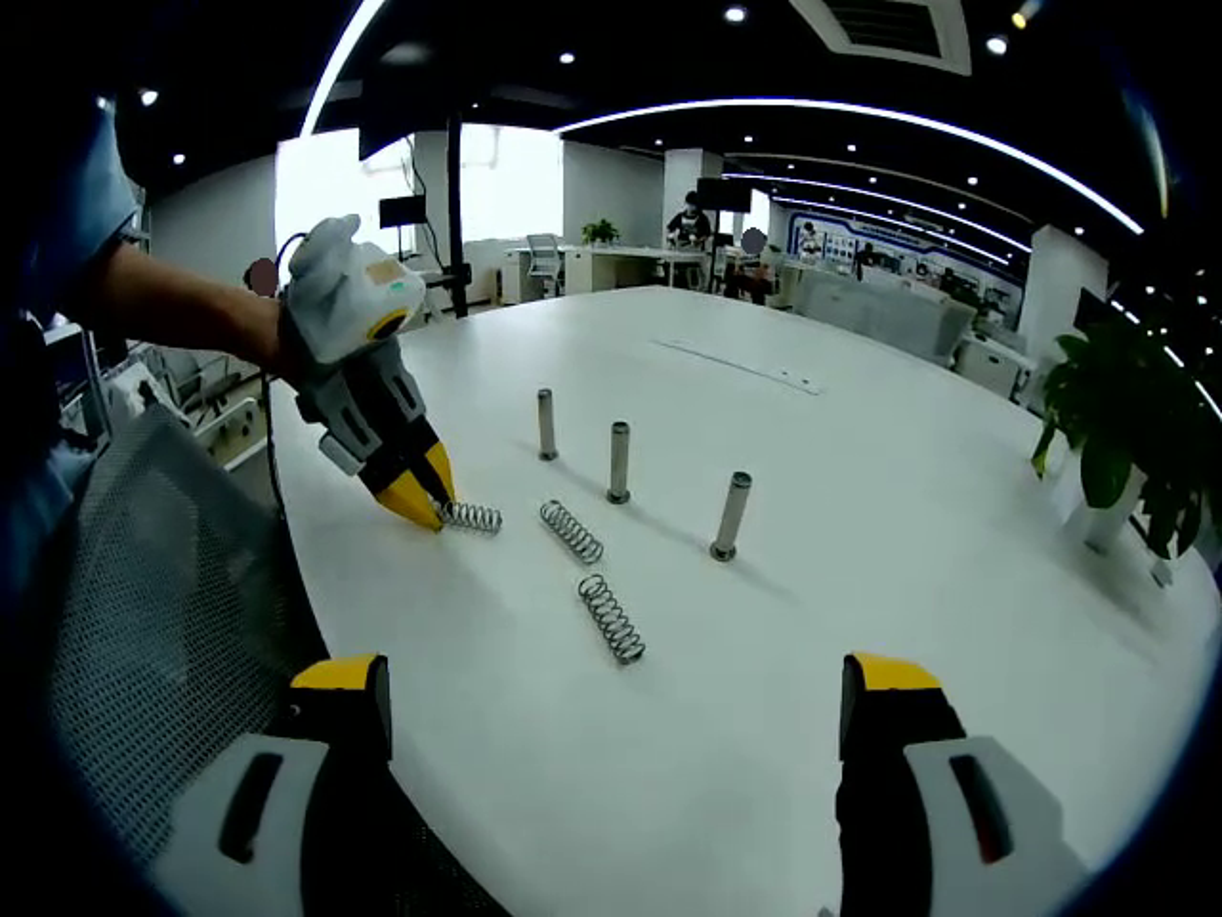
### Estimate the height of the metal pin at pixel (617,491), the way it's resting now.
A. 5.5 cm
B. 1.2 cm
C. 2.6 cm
A.

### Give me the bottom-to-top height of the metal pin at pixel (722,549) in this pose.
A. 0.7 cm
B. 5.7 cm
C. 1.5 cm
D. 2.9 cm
B.

